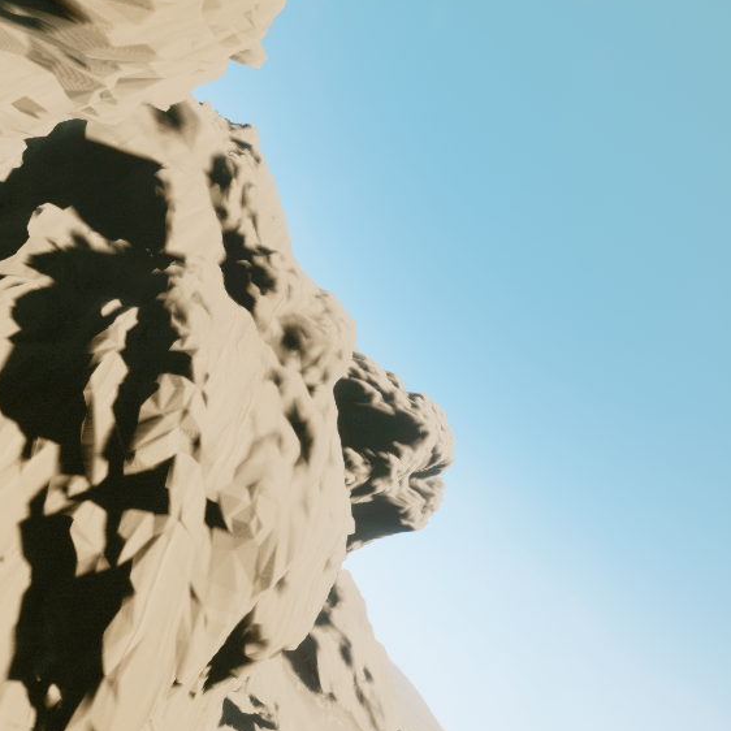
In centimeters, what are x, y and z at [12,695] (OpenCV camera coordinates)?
(-986, 918, 1163)

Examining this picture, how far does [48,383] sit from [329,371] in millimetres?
18367

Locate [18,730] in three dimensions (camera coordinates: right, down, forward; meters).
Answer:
(-9.42, 9.89, 11.33)

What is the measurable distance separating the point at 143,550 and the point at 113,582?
1.32 metres

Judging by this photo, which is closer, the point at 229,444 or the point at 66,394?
the point at 66,394

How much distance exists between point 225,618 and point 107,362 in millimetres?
11600

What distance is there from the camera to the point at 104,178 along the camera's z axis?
2467 cm

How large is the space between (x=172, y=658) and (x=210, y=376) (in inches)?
443

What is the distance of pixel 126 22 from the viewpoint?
11476 mm

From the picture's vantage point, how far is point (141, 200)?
25.8 metres

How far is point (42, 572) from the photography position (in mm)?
13848

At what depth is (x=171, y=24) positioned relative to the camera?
485 inches

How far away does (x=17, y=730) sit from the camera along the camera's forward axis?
37.1ft

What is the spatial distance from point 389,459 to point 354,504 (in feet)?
28.0

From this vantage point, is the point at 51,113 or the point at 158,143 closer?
the point at 51,113

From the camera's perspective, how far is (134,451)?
16815mm

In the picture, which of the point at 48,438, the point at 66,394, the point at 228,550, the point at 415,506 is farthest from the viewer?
the point at 415,506

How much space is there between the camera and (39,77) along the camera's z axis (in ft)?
49.1

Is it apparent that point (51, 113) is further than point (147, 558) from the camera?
Yes

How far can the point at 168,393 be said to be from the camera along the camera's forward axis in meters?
18.2

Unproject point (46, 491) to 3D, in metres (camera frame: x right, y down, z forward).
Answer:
(-11.39, 4.46, 14.80)

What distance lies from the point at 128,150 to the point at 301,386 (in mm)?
18724

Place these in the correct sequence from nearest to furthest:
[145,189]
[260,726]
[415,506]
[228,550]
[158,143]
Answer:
[228,550] < [145,189] < [158,143] < [415,506] < [260,726]
